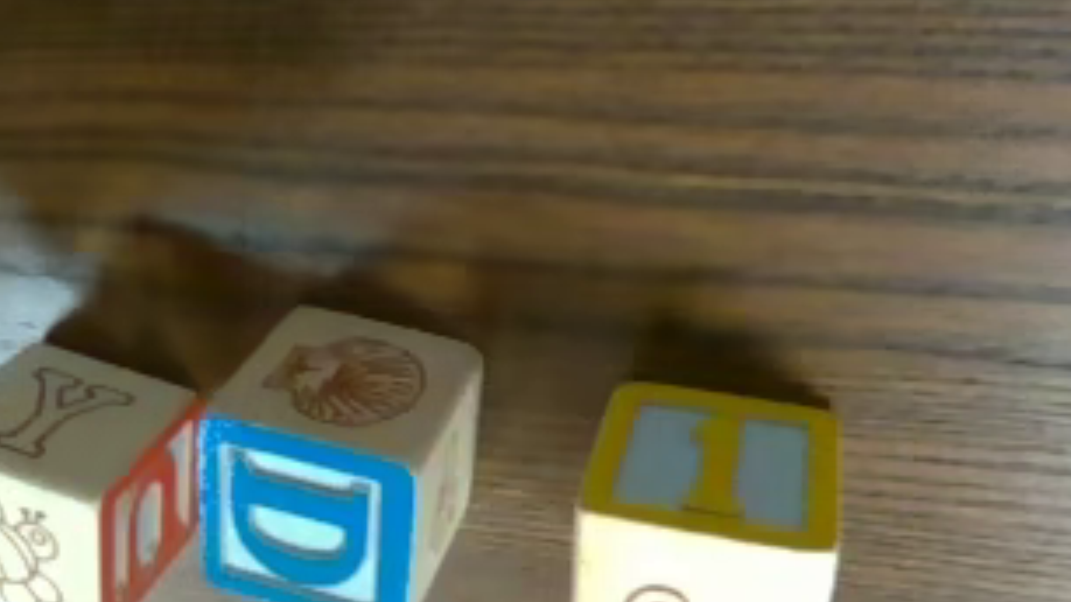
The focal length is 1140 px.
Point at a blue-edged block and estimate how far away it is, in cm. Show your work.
Pixel: (306, 505)
Edges: (203, 499), (409, 554)
Size in the image = √((409 - 203)² + (554 - 499)²) = 213 px
Actual size ≈ 2.9 cm
Depth = focal length · actual size / size in the image = 1140 · 2.9 / 213 = 15.5 cm
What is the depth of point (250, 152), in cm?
16.1
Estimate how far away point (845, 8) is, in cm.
12.9
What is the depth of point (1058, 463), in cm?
14.4
